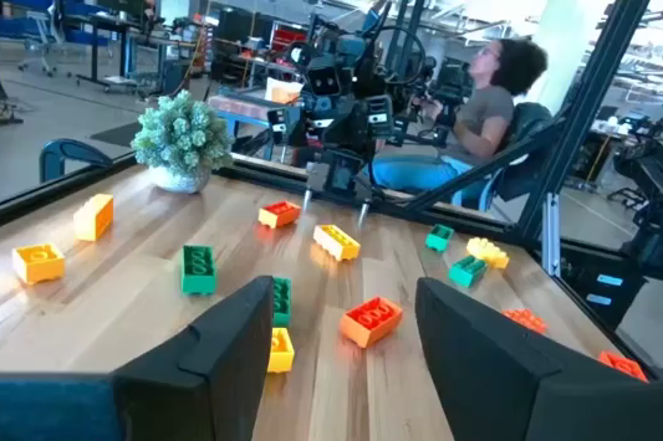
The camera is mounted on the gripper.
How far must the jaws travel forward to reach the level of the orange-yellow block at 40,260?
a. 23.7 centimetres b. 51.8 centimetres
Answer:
a. 23.7 centimetres
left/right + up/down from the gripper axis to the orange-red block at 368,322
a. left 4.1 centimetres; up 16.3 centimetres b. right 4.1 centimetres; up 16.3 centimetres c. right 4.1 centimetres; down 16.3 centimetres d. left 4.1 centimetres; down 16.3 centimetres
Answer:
c. right 4.1 centimetres; down 16.3 centimetres
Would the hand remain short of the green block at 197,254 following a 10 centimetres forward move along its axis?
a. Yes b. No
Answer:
a. Yes
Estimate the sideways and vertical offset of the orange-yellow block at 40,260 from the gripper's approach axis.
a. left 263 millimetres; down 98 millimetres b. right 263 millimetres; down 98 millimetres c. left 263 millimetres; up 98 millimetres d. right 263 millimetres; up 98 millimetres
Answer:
a. left 263 millimetres; down 98 millimetres
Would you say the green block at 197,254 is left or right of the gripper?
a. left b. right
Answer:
a. left
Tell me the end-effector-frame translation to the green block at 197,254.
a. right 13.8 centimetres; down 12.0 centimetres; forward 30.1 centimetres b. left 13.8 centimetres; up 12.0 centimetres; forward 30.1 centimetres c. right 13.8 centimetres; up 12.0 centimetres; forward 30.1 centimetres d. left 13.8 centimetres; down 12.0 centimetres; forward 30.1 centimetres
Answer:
d. left 13.8 centimetres; down 12.0 centimetres; forward 30.1 centimetres
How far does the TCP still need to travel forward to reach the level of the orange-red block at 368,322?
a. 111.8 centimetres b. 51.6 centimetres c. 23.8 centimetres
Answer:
c. 23.8 centimetres
